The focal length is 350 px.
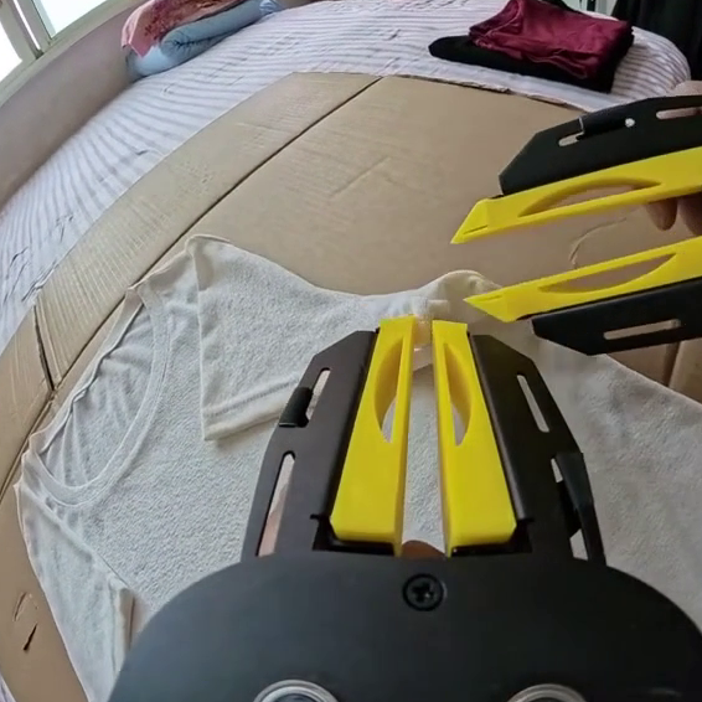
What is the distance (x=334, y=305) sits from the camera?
0.317 m

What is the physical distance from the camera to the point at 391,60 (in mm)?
630

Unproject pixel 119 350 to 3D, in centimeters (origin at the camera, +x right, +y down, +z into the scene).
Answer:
(-29.1, 0.4, 39.3)

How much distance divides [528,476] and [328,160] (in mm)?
488

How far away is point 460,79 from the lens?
0.472m

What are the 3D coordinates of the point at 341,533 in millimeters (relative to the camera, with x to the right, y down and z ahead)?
(-3, 37, 66)

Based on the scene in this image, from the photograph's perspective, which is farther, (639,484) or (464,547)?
(639,484)

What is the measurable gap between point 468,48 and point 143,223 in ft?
2.327

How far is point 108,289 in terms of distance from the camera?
473mm

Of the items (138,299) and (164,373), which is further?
(138,299)

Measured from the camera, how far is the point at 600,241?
27.0cm

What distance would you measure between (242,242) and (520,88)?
0.537 m

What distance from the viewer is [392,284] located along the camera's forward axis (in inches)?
12.56

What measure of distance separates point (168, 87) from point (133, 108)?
184 mm

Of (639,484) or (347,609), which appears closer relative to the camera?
(347,609)

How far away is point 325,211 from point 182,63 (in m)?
1.711

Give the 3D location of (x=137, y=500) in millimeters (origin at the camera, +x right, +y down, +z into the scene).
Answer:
(-211, 145, 295)

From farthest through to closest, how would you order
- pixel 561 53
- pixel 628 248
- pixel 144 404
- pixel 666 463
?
pixel 561 53
pixel 144 404
pixel 628 248
pixel 666 463

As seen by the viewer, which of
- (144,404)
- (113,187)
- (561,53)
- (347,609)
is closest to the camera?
(347,609)

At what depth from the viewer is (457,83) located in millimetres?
473

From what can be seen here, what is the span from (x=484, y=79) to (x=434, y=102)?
0.164 metres

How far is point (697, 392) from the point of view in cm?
18.6

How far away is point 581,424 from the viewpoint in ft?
0.690
